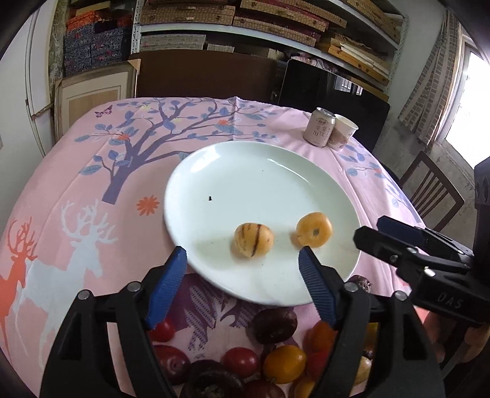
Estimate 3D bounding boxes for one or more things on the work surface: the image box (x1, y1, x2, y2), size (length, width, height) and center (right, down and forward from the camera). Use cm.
dark brown fruit: [251, 308, 298, 344], [3.8, 3.0, 3.8], [2.3, 11.3, 13.7] cm
yellow tomato: [296, 212, 333, 248], [4.0, 3.2, 4.1], [8.2, 4.2, 21.9] cm

